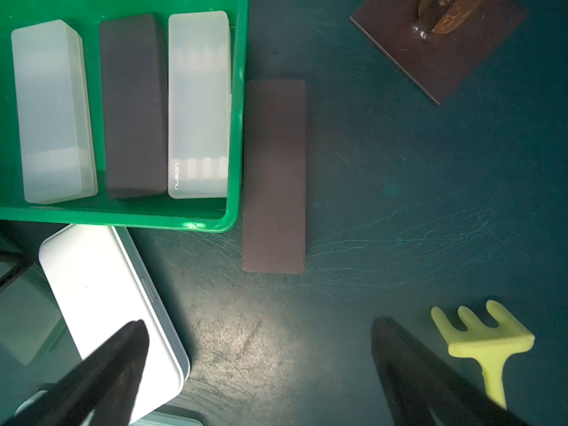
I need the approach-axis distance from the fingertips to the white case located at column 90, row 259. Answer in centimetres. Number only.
14.1
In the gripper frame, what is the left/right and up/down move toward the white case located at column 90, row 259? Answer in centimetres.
17.9 left / 7.8 down
